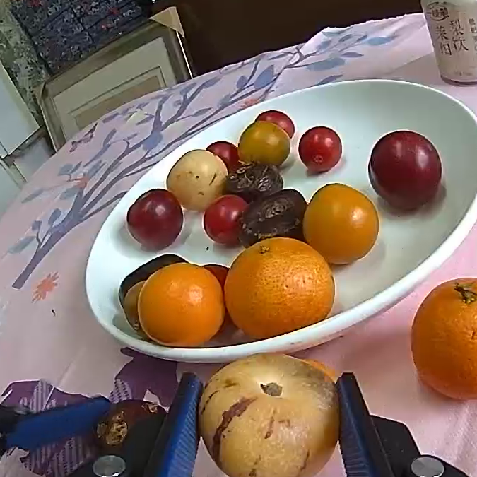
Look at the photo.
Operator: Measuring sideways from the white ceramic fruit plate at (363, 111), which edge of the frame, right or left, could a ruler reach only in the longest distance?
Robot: Left.
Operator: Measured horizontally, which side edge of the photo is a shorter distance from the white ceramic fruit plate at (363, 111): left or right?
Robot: Right.
